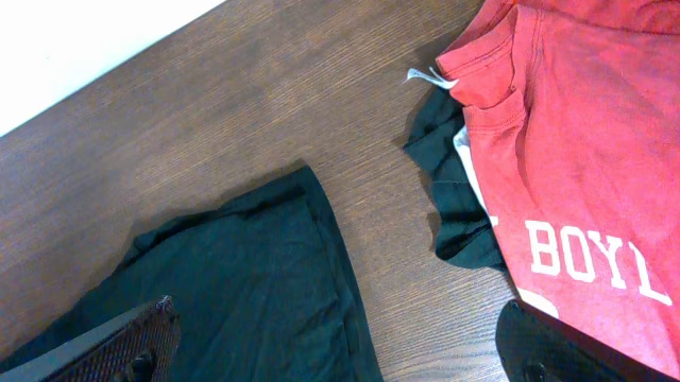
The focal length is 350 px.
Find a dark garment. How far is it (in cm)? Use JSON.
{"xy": [469, 249], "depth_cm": 28.6}
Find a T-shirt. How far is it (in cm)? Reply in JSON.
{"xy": [567, 88], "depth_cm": 26.8}
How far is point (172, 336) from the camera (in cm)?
9.3
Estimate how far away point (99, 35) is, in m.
0.34
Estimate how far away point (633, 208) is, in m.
0.26
